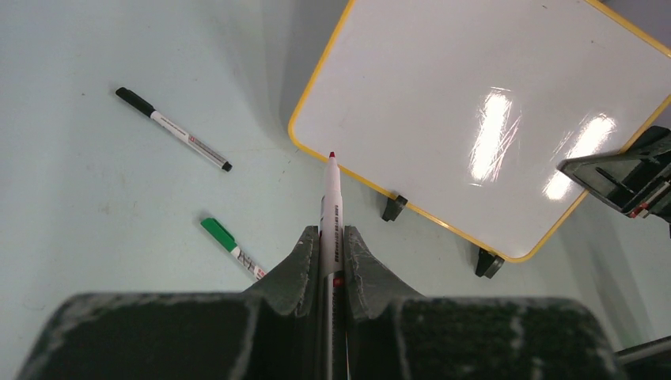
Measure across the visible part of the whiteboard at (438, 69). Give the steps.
Physical span ≈ 32.1 cm
Opposite edges: (342, 17), (593, 153)
Apparent span = √((593 − 342)² + (153 − 17)²) = 285 px
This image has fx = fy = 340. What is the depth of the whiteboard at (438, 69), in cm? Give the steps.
Depth = focal length × physical span ÷ apparent span = 340 × 32.1 ÷ 285 = 38.3 cm
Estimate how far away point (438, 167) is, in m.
0.401
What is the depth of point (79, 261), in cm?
29.9
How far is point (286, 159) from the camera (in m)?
0.408
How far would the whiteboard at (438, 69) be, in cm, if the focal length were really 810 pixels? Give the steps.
Depth = focal length × physical span ÷ apparent span = 810 × 32.1 ÷ 285 = 91.2 cm
